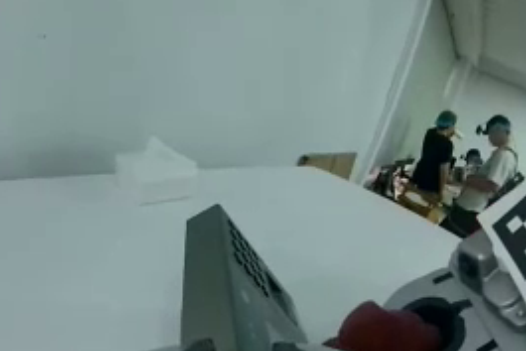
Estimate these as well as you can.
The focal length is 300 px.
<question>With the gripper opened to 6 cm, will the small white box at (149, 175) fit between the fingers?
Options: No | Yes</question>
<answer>No</answer>
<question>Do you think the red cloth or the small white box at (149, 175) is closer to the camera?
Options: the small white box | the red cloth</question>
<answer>the red cloth</answer>
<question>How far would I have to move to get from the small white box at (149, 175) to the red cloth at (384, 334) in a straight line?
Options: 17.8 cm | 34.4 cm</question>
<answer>34.4 cm</answer>
